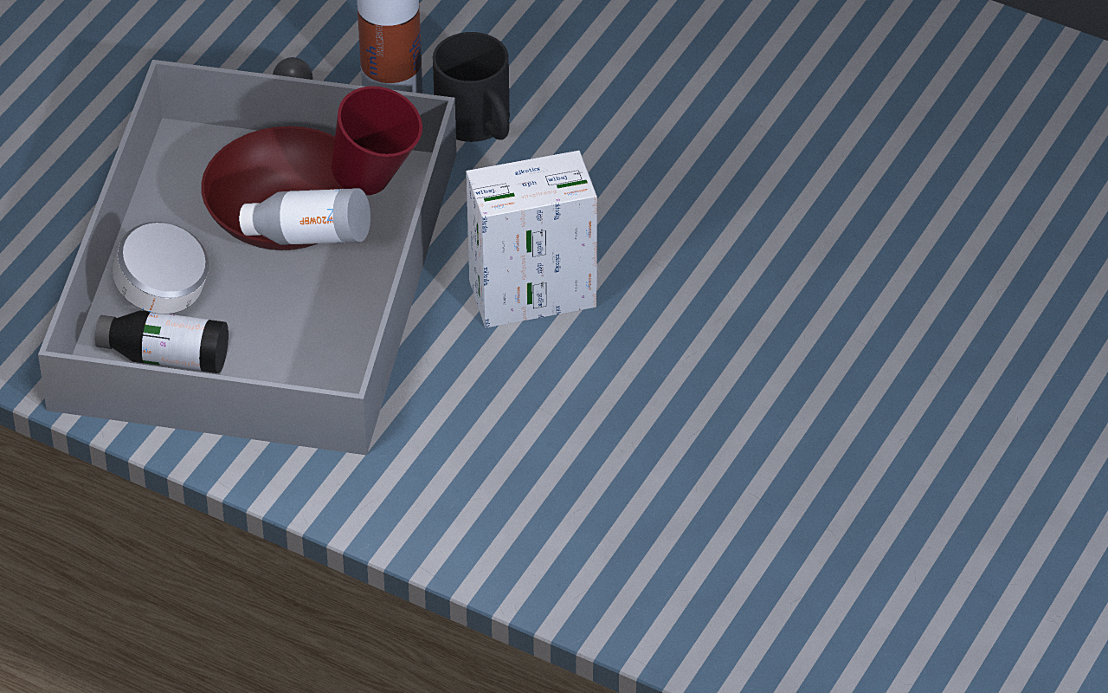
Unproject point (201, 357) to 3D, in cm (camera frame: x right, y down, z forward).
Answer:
(-32.2, 1.0, 347.0)

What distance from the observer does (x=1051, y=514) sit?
11.096 ft

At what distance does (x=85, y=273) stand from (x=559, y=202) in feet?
1.479

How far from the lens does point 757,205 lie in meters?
3.653

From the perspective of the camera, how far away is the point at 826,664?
3.266 meters

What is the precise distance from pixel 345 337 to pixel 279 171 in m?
0.223

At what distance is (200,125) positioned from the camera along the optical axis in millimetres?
3730

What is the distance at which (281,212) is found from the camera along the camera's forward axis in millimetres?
3517

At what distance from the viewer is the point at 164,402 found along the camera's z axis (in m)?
3.434

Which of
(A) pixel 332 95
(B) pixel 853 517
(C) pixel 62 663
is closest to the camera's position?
(B) pixel 853 517

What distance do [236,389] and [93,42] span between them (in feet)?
1.863

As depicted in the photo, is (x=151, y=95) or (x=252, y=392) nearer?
(x=252, y=392)

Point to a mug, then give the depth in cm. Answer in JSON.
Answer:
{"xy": [474, 84], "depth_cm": 366.1}

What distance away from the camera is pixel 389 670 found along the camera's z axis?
4253 mm

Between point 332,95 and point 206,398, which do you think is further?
point 332,95

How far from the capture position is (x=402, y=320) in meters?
3.523

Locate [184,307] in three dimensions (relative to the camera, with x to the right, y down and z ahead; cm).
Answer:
(-34.0, -3.6, 349.7)

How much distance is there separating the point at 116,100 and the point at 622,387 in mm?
631
